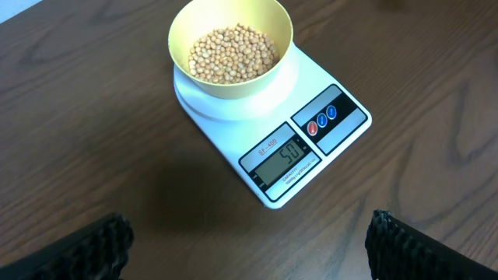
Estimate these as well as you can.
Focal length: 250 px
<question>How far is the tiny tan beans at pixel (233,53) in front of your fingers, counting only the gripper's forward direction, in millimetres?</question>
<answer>About 210 mm.</answer>
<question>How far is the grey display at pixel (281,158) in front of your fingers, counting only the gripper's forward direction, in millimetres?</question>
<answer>About 152 mm.</answer>
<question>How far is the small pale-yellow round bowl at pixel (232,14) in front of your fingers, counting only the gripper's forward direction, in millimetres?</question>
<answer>About 245 mm.</answer>
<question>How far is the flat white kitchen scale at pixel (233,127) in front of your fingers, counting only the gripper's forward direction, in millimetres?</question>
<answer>About 174 mm.</answer>
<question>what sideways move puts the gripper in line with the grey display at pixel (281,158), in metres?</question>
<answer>Approximately 0.032 m to the right.</answer>
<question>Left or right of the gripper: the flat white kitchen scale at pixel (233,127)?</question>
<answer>Left.</answer>
